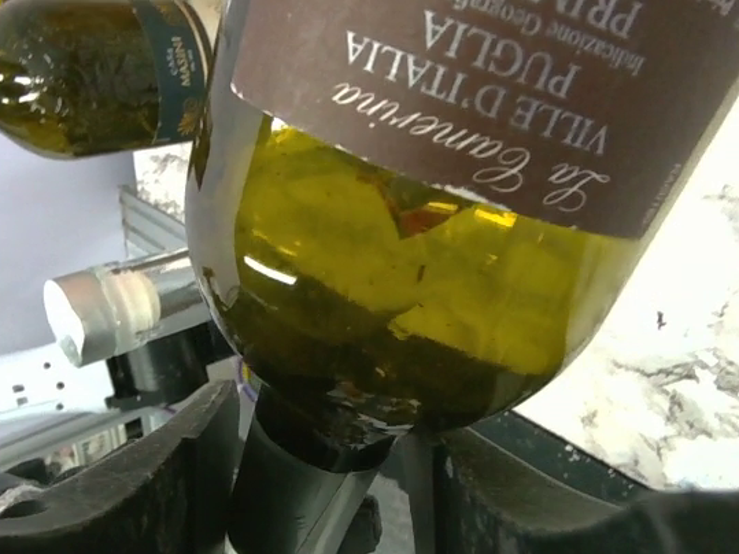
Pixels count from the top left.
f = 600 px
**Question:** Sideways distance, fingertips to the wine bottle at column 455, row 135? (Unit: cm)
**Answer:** Around 1.8 centimetres right.

